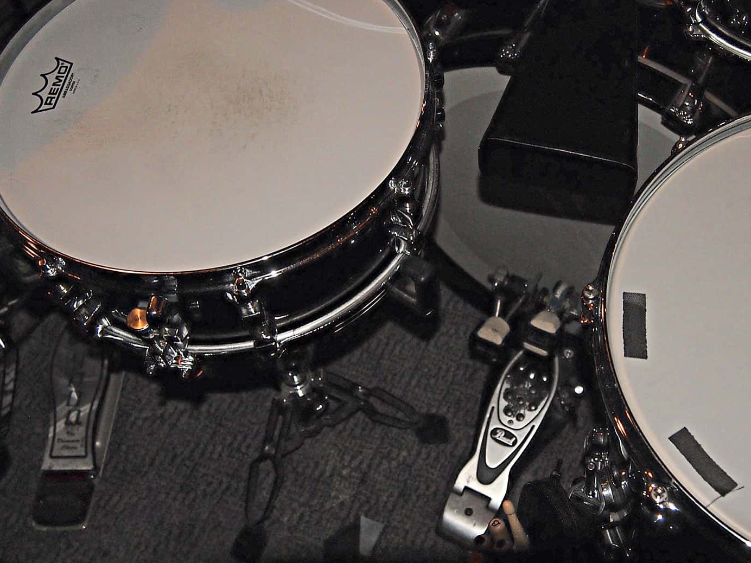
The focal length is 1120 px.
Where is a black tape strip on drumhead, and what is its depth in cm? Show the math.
Location: (702, 462)
Opposite edges: (675, 433), (730, 491)
Size in pixels = √((730 - 675)² + (491 - 433)²) = 80 px
Physical size ≈ 6.5 cm
Depth = focal length × physical size / size in pixels = 1120 × 6.5 / 80 = 91.0 cm
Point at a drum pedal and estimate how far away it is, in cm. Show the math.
Location: (499, 445)
Opposite edges: (454, 541), (541, 358)
Size in pixels = √((541 - 454)² + (541 - 358)²) = 203 px
Physical size ≈ 23.9 cm
Depth = focal length × physical size / size in pixels = 1120 × 23.9 / 203 = 131.9 cm
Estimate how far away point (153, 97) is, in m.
1.09
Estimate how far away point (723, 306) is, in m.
0.97
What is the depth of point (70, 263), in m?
0.98
